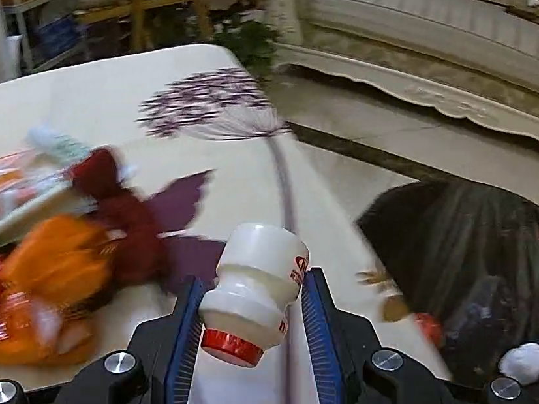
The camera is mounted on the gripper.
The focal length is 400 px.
Would a person carrying the white bottle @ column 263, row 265 over to the orange bag @ column 59, row 262 have to move it toward the right or the left side of the photo?
Answer: Left
With fingers that open to 40 mm, is the white bottle too wide for the gripper to close around it? Write 1 for yes and 0 for no.
Answer: 0
